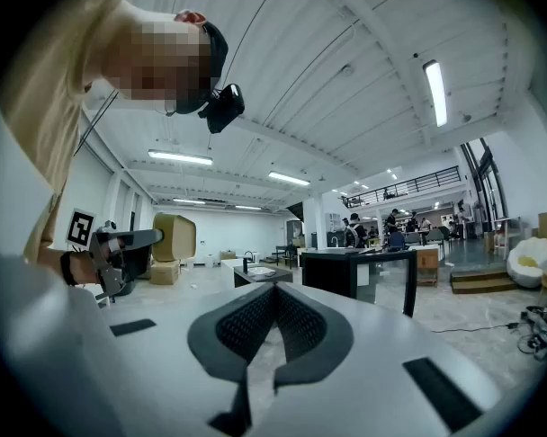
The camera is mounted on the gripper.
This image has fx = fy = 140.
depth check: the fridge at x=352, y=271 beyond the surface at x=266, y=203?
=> no
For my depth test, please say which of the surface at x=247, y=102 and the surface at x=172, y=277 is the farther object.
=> the surface at x=172, y=277
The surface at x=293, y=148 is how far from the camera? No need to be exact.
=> about 2.3 metres
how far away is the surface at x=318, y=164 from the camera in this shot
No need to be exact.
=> about 3.1 metres
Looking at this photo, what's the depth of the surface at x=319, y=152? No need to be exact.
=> about 2.6 metres
